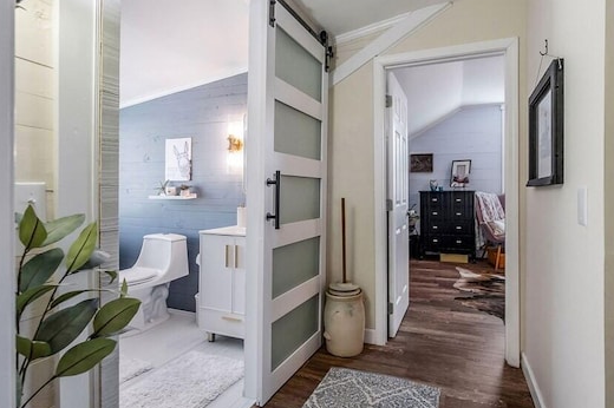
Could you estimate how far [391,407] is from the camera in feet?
6.03

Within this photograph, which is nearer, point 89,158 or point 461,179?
point 89,158

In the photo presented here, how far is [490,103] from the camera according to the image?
5797mm

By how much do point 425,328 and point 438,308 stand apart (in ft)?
1.87

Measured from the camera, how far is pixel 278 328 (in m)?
2.08

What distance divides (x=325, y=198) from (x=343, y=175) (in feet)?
0.80

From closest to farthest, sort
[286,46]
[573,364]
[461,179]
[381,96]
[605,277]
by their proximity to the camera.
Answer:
[605,277]
[573,364]
[286,46]
[381,96]
[461,179]

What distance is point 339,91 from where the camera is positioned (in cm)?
265

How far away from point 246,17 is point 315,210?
4.51 ft

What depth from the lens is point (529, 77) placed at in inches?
78.7

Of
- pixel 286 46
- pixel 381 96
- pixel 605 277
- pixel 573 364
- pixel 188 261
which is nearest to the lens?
pixel 605 277

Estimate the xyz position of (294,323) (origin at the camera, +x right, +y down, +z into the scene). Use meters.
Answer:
(-0.07, 0.75, 2.26)

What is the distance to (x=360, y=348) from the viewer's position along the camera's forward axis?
2.44 metres

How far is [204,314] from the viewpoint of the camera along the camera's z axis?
2.75 meters

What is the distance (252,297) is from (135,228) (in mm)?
2264

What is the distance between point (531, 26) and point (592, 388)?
190 cm

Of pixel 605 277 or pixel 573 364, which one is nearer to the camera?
pixel 605 277

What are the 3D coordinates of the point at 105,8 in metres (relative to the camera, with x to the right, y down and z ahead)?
(-0.59, -0.58, 1.07)

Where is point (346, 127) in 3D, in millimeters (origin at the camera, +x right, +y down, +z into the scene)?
(306, -577, 2632)

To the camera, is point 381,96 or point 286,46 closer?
point 286,46

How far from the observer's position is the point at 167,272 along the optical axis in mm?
3047

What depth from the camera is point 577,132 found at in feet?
3.70

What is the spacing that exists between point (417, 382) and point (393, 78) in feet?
6.92
